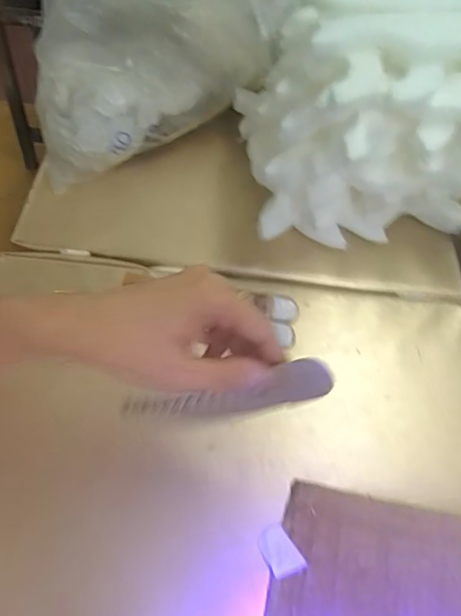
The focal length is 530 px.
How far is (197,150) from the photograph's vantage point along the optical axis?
56.0 centimetres

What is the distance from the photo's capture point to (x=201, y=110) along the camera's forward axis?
0.539 metres

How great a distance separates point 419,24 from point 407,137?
9.3cm

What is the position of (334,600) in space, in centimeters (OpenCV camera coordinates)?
(6.3, 18.0, 36.5)

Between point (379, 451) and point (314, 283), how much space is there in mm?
155

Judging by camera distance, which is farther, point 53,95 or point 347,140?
point 53,95

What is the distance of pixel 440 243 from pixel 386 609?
12.88 inches

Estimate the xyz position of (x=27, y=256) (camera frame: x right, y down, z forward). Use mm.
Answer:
(-191, -49, 481)

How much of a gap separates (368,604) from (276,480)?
9.1 centimetres

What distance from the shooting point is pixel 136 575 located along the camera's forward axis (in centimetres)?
37.5

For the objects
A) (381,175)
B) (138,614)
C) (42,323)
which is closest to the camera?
(42,323)

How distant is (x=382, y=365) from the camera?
0.467 meters

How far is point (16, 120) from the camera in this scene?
4.785ft

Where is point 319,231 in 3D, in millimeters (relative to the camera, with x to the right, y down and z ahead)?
(83, -75, 500)

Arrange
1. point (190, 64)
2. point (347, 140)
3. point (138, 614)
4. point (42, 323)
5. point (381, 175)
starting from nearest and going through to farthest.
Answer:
point (42, 323) → point (138, 614) → point (347, 140) → point (381, 175) → point (190, 64)

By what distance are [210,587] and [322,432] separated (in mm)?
134

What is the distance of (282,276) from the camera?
20.00 inches

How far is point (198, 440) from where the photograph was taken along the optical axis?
416 millimetres

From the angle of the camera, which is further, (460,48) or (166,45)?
(166,45)

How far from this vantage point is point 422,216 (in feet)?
1.732

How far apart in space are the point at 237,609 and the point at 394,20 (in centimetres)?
45.4

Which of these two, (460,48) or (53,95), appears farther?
(53,95)

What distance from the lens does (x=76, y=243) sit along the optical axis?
0.501 metres
